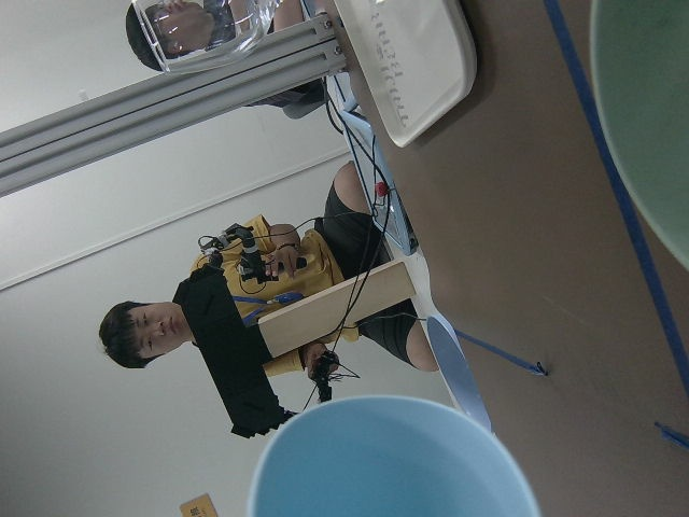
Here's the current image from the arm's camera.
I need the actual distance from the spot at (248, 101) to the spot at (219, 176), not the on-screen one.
192.7 cm.

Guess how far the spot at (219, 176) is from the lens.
244.9 cm.

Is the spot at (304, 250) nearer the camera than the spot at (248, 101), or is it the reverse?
The spot at (248, 101).

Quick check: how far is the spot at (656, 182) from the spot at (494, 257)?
28.2 cm.

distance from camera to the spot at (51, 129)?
56.5 cm.

